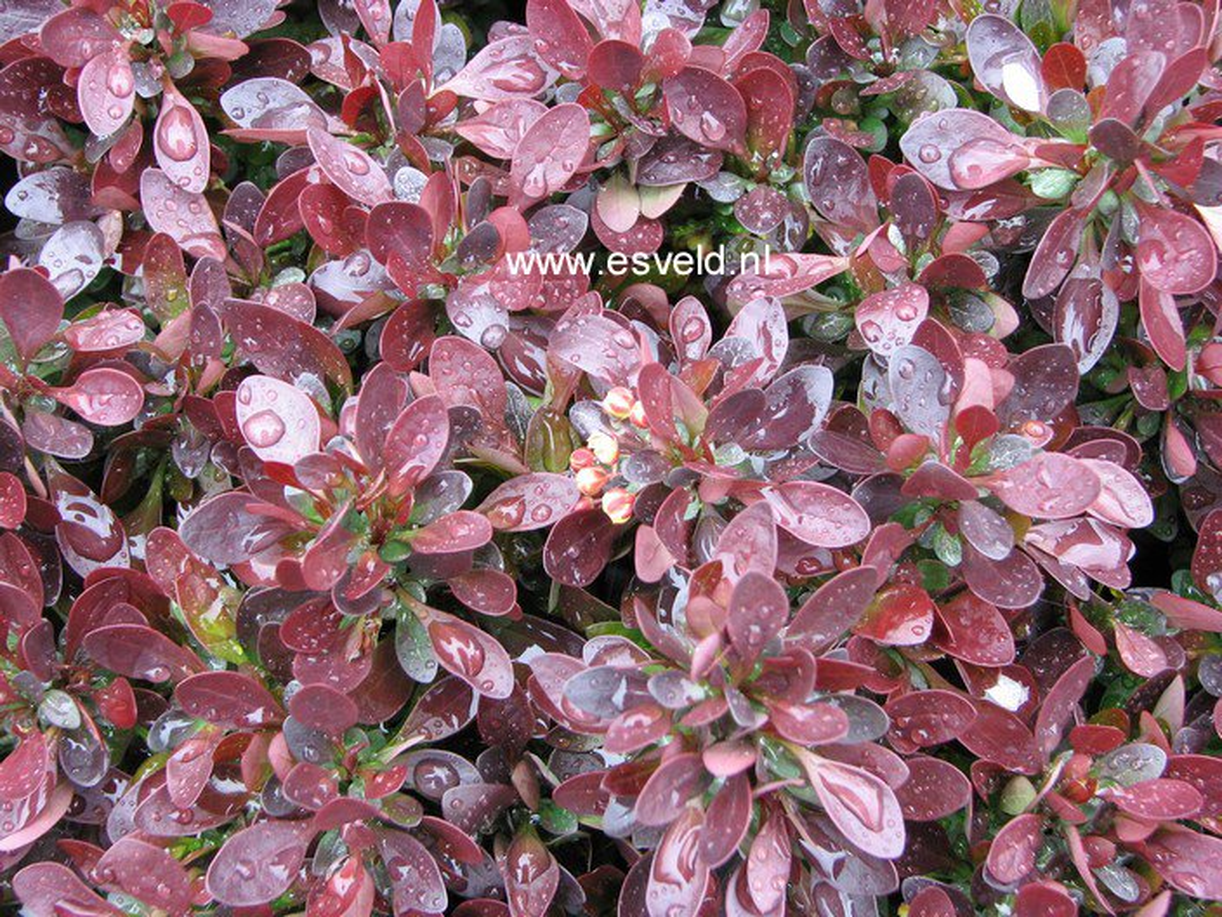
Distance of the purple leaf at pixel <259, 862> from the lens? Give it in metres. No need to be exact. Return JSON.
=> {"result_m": 0.23}
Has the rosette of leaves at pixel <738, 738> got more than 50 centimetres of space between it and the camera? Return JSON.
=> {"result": false}
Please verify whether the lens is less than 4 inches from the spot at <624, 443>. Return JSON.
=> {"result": false}
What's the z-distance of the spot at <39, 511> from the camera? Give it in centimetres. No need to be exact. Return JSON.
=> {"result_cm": 26}
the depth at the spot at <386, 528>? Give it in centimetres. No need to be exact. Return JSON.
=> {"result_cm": 24}
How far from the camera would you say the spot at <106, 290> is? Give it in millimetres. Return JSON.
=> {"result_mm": 294}
